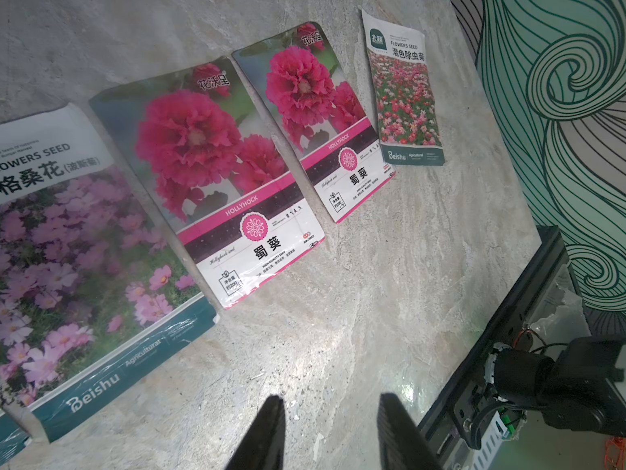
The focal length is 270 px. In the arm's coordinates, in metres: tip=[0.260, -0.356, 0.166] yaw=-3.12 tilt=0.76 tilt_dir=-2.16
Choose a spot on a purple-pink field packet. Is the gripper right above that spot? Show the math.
Purple-pink field packet: pixel (52, 260)
Going straight down, the gripper lands at: (242, 333)
Gap right in the image ≈ -0.123 m
Gap up in the image ≈ 0.053 m
Image right, in the arm's axes = (cos(yaw), sin(yaw)) = (cos(-3.12), sin(-3.12)) = (-1.000, -0.022)
Image up, in the arm's axes = (-sin(yaw), cos(yaw)) = (0.022, -1.000)
Move = gap right · image right + gap up · image up = -0.123 · (-1.000, -0.022) + 0.053 · (0.022, -1.000) = (0.124, -0.050) m
Target = tip + move = (0.260, -0.356) + (0.124, -0.050) = (0.384, -0.406) m
Length of the move = √(0.124² + (-0.050)²) = 0.134 m
Lined up (within 0.02 m)? 0.134 ≥ 0.02, so no
